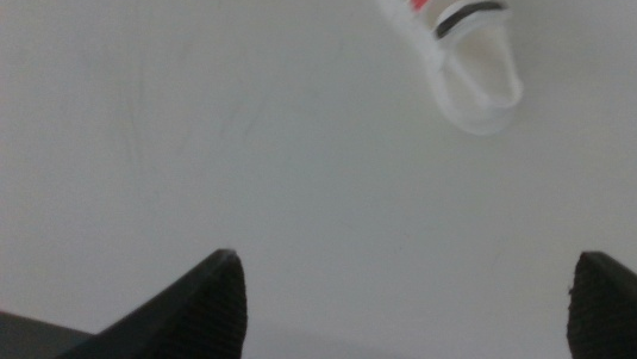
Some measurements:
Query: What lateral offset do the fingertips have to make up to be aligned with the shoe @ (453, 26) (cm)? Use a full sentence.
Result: The left/right gap between the gripper fingers and the shoe @ (453, 26) measures 2.8 centimeters to the right.
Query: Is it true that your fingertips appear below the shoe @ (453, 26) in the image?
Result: Yes.
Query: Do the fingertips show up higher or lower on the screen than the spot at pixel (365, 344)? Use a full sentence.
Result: In the shot, the fingertips appear higher than the spot at pixel (365, 344).
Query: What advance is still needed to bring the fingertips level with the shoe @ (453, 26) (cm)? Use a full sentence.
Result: The shoe @ (453, 26) lies ahead of the gripper tips, along the gripper axis, by 16.2 centimeters.
